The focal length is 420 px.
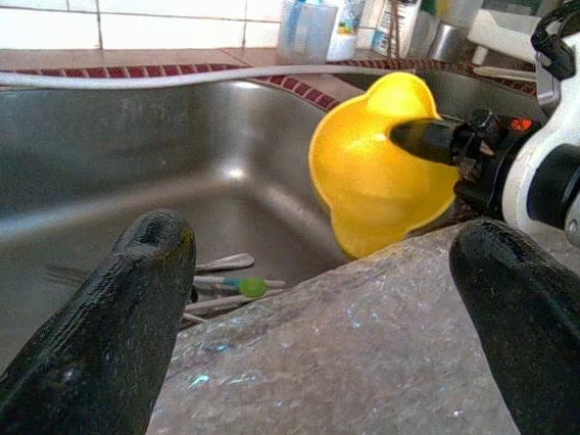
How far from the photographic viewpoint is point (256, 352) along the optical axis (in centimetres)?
14.1

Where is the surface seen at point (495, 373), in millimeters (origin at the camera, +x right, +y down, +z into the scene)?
(41, 31, 82)

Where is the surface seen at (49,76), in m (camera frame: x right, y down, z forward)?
(-0.213, -0.125, 0.365)

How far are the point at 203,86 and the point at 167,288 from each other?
0.41 m

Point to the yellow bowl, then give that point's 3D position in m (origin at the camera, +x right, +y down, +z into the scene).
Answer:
(371,176), at (0.063, -0.032, 0.322)

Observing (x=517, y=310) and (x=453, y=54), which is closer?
(x=517, y=310)

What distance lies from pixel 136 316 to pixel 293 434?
75 mm

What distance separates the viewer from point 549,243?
236mm

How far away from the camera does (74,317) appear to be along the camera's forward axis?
63mm

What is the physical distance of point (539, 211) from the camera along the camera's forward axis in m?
0.22

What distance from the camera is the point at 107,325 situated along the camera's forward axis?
63mm

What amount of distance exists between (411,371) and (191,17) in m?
0.49

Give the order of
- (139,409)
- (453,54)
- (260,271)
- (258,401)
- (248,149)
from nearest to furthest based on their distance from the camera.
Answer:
(139,409)
(258,401)
(260,271)
(248,149)
(453,54)

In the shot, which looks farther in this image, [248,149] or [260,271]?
[248,149]

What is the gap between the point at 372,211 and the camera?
0.32m

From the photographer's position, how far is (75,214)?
423 mm

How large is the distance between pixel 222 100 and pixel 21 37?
0.20 metres

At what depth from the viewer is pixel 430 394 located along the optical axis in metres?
0.14
